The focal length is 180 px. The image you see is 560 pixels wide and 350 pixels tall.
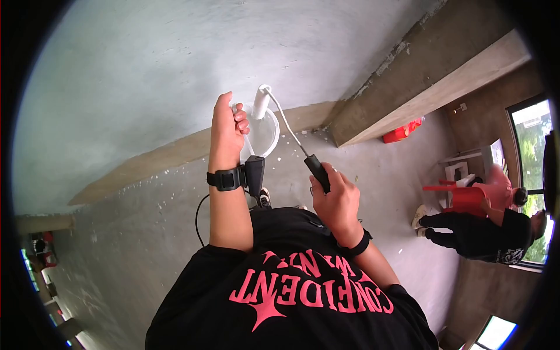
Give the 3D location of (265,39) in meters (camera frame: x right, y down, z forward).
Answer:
(-0.055, -0.394, 0.400)

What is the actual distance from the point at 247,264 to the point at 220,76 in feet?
1.882

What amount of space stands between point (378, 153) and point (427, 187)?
66.7 cm

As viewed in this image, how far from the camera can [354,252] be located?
30.1cm

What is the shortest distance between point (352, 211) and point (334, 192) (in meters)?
0.055

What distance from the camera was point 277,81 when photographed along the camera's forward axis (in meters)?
0.662

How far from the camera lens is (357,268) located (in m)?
0.280

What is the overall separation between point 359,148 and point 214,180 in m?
1.462

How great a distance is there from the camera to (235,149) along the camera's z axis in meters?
0.305

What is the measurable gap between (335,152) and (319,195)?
122.5 centimetres

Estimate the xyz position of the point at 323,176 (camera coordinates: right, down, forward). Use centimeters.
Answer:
(7.4, -0.1, 33.5)

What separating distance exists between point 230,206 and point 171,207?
4.765 ft

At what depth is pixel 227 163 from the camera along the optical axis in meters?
0.290

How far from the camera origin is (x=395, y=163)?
5.043 ft

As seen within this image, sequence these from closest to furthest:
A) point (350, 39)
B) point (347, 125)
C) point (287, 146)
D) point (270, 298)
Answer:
1. point (270, 298)
2. point (350, 39)
3. point (347, 125)
4. point (287, 146)

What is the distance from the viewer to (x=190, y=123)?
754 mm

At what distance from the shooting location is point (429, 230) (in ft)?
4.383

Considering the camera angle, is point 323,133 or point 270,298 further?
point 323,133

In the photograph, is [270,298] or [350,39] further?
[350,39]

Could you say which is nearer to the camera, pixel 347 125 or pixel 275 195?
pixel 347 125

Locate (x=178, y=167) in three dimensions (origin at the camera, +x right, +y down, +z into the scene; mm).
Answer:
(-936, -79, 1393)

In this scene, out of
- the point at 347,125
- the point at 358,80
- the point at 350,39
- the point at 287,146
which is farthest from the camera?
the point at 287,146

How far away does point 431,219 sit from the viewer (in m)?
1.366
